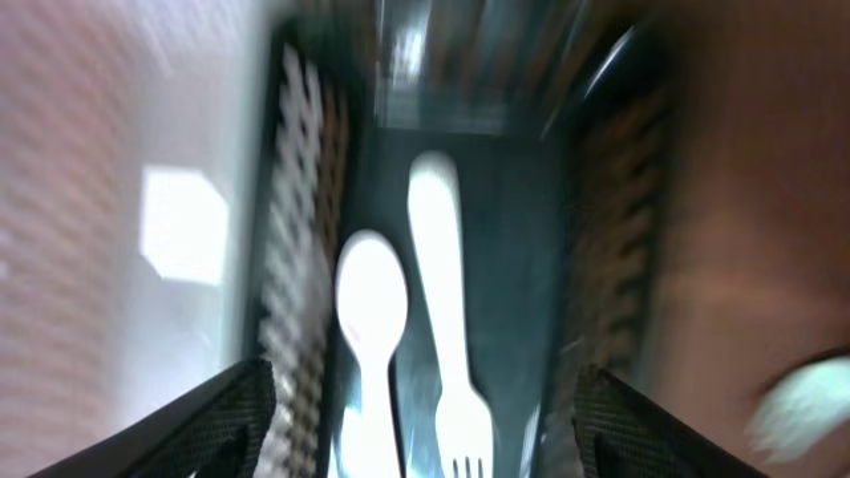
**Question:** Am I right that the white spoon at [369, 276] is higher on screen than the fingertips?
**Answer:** Yes

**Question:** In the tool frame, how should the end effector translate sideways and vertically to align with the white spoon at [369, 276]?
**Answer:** Left by 0.028 m and down by 0.043 m

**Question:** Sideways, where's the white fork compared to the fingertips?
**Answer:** Right by 0.022 m

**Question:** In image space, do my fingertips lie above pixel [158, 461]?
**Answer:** Yes

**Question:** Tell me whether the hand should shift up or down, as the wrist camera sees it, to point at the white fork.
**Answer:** Down

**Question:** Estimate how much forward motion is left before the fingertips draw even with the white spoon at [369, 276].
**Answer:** Approximately 0.128 m

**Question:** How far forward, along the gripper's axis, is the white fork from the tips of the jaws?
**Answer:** Approximately 0.090 m

